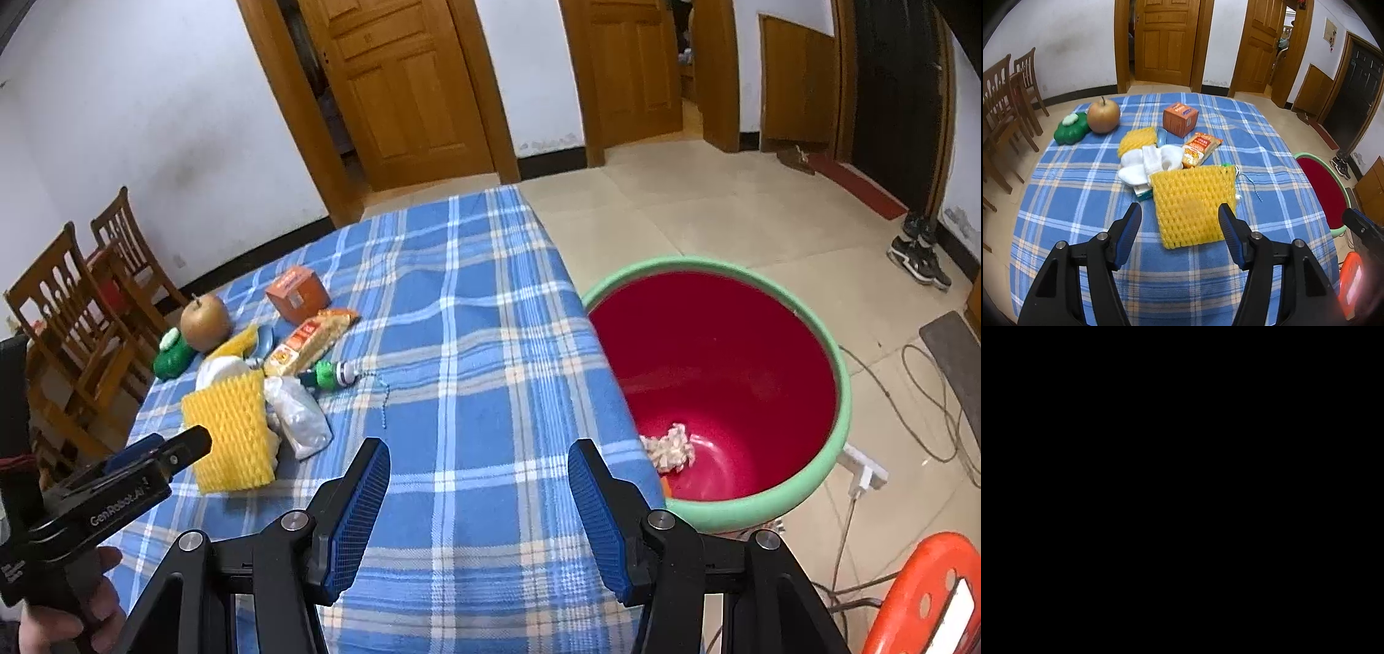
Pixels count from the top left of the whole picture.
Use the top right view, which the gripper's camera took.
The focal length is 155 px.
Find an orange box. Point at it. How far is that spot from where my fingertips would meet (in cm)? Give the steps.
Where the fingertips would meet: pixel (1181, 206), depth ≈ 13.1 cm
Orange box: pixel (1180, 119), depth ≈ 25.5 cm
Ahead = object depth - fingertip depth = 25.5 - 13.1 = 12.4 cm
Right of the fingertips ≈ -0.2 cm
Down from the fingertips ≈ -11.3 cm
Distance = √(ahead² + right² + down²) = √(12.4² + (-0.2)² + (-11.3)²) = 16.8 cm
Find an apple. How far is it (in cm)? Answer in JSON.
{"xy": [1104, 116], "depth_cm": 24.2}
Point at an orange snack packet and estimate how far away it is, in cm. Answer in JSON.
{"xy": [1200, 149], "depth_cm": 23.4}
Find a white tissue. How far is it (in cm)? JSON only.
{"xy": [1153, 160], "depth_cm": 16.5}
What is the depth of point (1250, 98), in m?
1.867
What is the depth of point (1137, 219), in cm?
10.4
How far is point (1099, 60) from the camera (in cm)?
122.5
